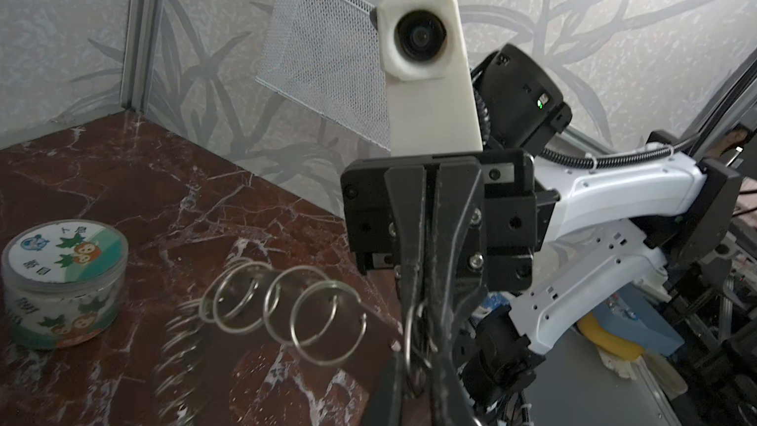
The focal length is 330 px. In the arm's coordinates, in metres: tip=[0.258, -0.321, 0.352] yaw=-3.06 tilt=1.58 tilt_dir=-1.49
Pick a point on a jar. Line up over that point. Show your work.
Jar: at (64, 261)
Going straight down, the gripper lands: below the picture
Gap right in the picture ≈ -0.239 m
Gap up in the picture ≈ 0.190 m
Picture right, in the arm's axes = (cos(yaw), sin(yaw)) = (cos(-3.06), sin(-3.06)) = (-0.997, -0.082)
Picture up, in the arm's axes = (-sin(yaw), cos(yaw)) = (0.082, -0.997)
Move = gap right * picture right + gap up * picture up = -0.239 * (-0.997, -0.082) + 0.190 * (0.082, -0.997) = (0.254, -0.170) m
Goal = tip + move = (0.258, -0.321) + (0.254, -0.170) = (0.512, -0.491) m
Length of the move = sqrt(0.254^2 + (-0.170)^2) = 0.306 m
Lined up before the move (within 0.02 m)? 0.306 >= 0.02, so no
